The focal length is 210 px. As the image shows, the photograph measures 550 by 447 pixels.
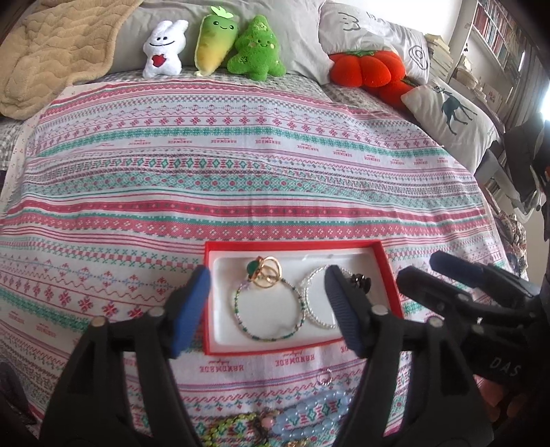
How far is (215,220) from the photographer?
24.0 cm

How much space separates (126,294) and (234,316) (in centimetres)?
11.0

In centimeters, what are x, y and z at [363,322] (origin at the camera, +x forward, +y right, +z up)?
(6.7, 3.7, -4.0)

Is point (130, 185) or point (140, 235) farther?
point (130, 185)

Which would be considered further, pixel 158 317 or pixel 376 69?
pixel 376 69

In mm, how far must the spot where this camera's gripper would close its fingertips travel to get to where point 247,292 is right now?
51

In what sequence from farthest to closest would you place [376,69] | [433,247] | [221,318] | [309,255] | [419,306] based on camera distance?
[376,69] → [433,247] → [419,306] → [309,255] → [221,318]

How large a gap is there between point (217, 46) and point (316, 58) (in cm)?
35.6

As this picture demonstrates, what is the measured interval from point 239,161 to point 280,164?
0.066 metres

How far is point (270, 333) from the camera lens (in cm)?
15.3

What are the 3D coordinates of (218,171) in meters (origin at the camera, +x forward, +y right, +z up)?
(0.263, -0.061, 0.058)

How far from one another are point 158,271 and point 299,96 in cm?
42.0

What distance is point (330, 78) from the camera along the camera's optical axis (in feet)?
2.132

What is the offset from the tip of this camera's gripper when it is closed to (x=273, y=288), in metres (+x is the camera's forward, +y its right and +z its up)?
(0.046, 0.006, -0.028)

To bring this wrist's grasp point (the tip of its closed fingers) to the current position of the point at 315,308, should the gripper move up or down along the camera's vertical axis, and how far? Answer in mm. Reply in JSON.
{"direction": "down", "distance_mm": 47}

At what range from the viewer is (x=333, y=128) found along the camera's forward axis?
378mm

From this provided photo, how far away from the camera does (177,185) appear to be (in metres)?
0.241

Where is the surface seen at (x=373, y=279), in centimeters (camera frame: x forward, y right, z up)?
(19.2, 11.1, -6.5)

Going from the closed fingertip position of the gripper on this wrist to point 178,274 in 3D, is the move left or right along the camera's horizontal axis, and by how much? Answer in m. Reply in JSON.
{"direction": "left", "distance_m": 0.088}

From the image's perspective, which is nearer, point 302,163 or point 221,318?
point 221,318

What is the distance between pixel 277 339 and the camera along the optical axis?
14.9 centimetres

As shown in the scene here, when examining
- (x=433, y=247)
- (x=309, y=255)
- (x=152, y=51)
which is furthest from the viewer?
(x=152, y=51)

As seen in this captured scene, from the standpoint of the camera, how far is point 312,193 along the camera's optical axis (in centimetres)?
27.5

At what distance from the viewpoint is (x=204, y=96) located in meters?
0.339

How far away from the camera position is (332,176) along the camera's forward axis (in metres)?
0.327

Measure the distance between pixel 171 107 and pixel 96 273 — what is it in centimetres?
30.1

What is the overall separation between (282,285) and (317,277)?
0.036m
